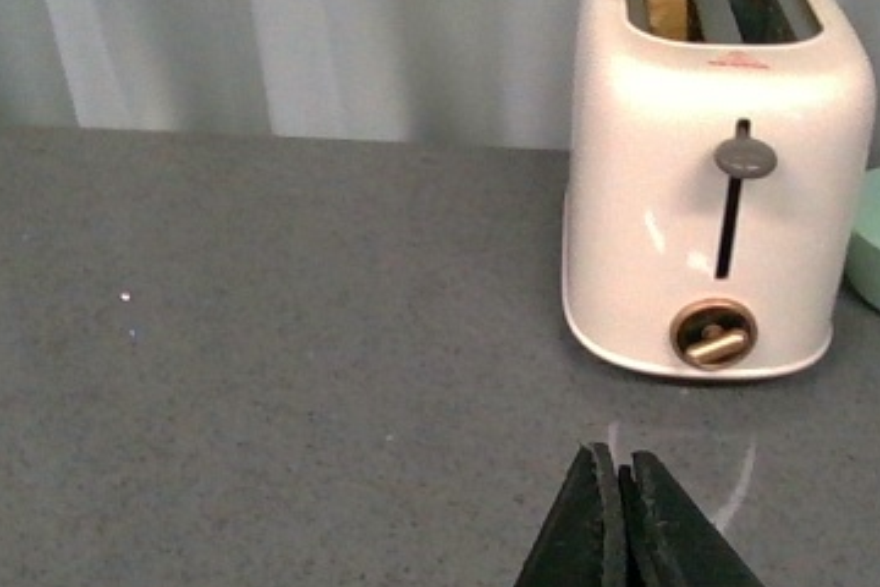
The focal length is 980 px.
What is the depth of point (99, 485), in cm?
42.2
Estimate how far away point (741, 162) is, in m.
0.372
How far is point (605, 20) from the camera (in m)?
0.450
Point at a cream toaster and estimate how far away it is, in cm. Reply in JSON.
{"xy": [722, 145], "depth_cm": 38.2}
